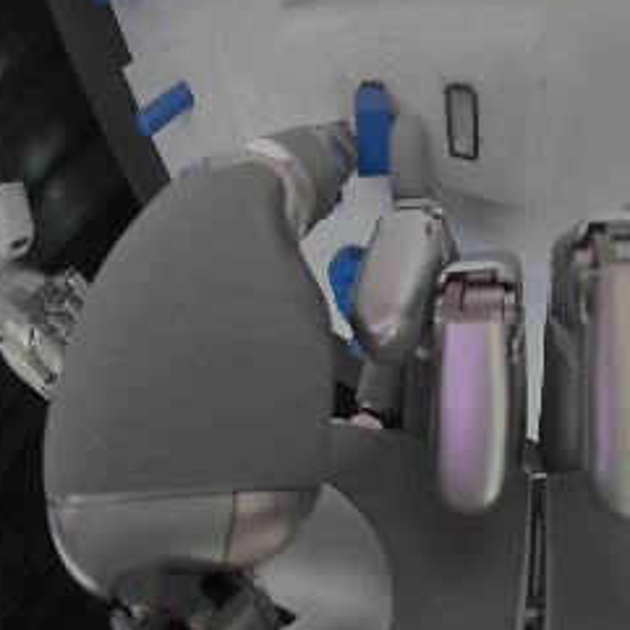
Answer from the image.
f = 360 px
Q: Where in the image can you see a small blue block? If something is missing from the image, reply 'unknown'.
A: column 372, row 134
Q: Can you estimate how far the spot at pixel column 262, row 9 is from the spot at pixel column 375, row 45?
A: approximately 6.6 cm
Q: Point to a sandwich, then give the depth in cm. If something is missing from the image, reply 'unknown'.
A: unknown
